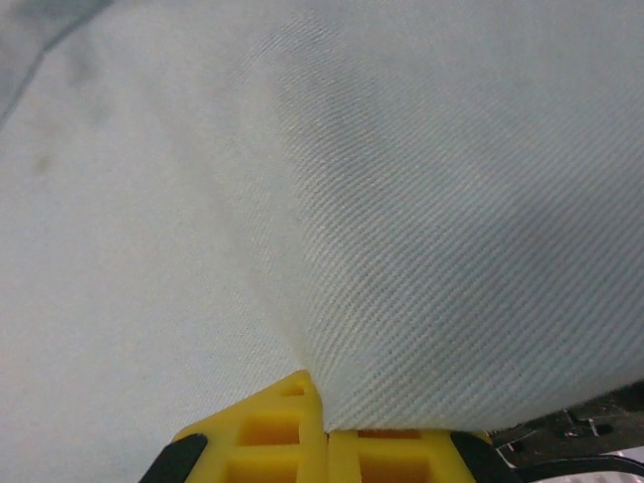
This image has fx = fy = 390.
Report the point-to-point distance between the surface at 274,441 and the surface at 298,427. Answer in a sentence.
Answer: distance from the surface at 274,441 to the surface at 298,427 is roughly 7 mm
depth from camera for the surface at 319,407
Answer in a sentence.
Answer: The picture puts the surface at 319,407 at a depth of 72 mm.
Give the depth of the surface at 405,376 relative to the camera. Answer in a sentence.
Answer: The distance between the lens and the surface at 405,376 is 61 mm.
